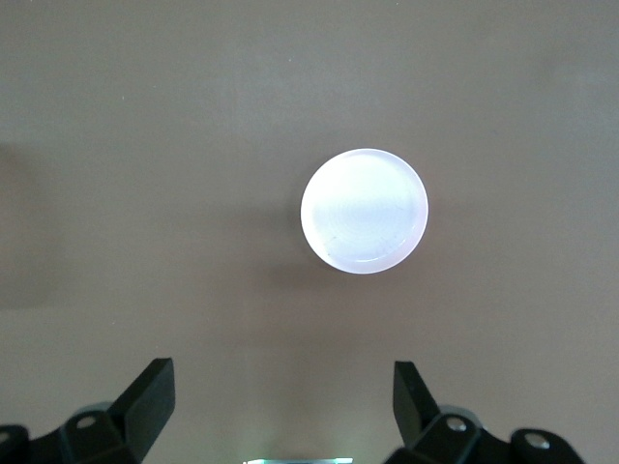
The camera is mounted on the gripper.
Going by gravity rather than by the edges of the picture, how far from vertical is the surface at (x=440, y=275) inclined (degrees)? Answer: 90
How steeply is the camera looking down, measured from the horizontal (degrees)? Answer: 77
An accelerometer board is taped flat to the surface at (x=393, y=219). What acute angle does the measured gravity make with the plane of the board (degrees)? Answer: 85
